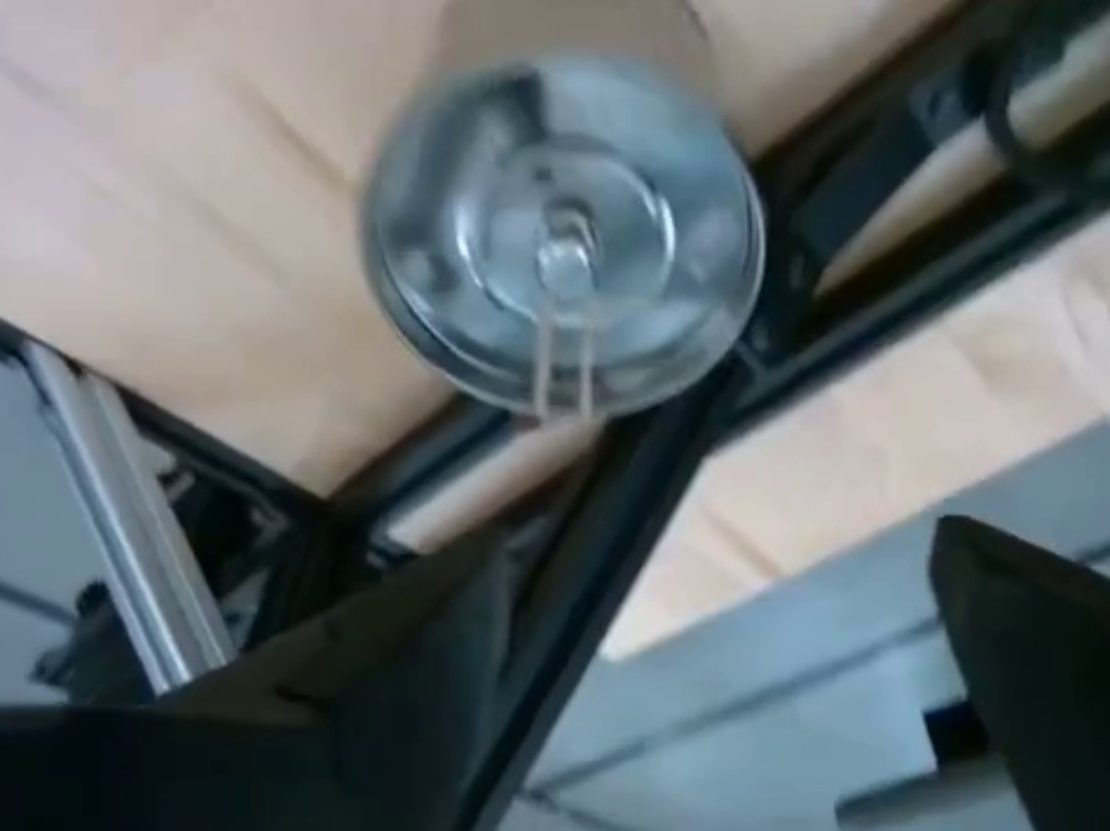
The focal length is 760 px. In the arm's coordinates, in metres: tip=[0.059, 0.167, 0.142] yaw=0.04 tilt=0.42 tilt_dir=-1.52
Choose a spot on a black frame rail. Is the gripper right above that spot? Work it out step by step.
Black frame rail: at (668, 438)
Spot straight below the gripper: (699, 301)
Gap right in the image ≈ -0.006 m
Gap up in the image ≈ -0.039 m
Image right, in the arm's axes = (cos(yaw), sin(yaw)) = (cos(0.04), sin(0.04)) = (0.999, 0.040)
Image up, in the arm's axes = (-sin(yaw), cos(yaw)) = (-0.040, 0.999)
Move = gap right × image right + gap up × image up = -0.006 × (0.999, 0.040) + (-0.039) × (-0.040, 0.999) = (-0.004, -0.039) m
Target = tip + move = (0.059, 0.167) + (-0.004, -0.039) = (0.055, 0.128) m
Length of the move = √((-0.004)² + (-0.039)²) = 0.039 m
Lined up (within 0.02 m)? 0.039 ≥ 0.02, so no
